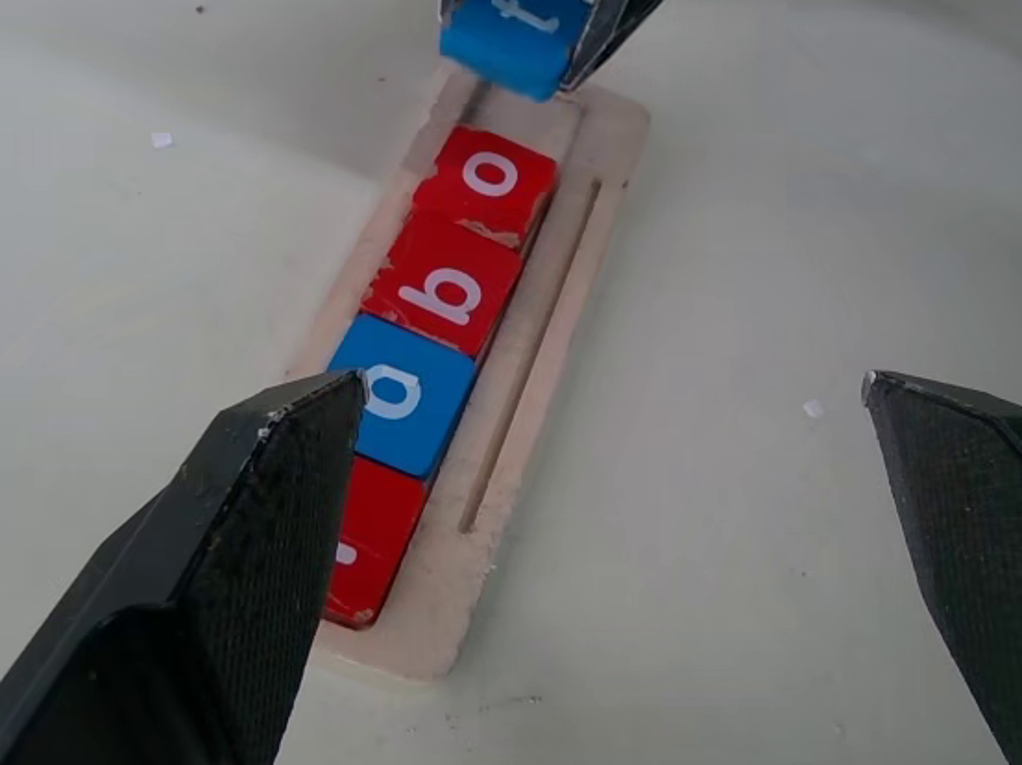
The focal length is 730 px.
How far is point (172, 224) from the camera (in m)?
0.18
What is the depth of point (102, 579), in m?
0.06
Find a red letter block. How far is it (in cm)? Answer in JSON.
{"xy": [490, 183], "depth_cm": 19.7}
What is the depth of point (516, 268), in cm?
18.9
